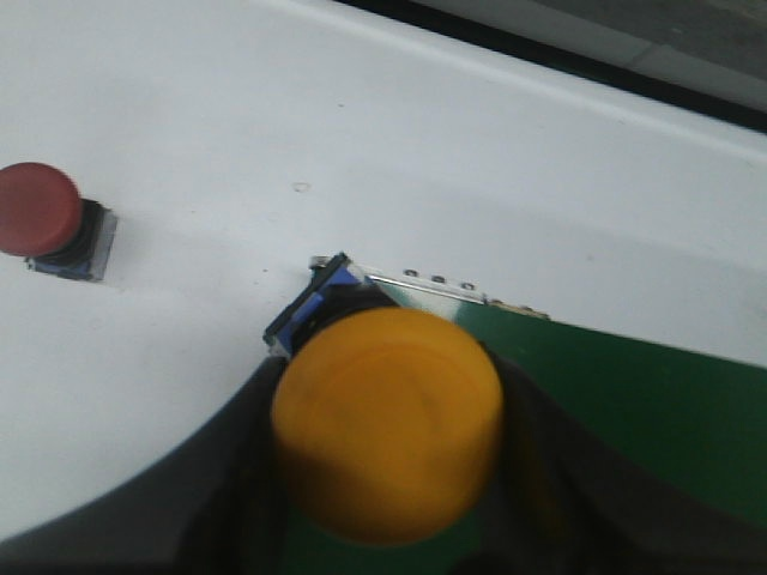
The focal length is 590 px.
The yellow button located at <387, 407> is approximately 3.6 cm in width.
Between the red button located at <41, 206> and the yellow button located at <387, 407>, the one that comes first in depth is the yellow button.
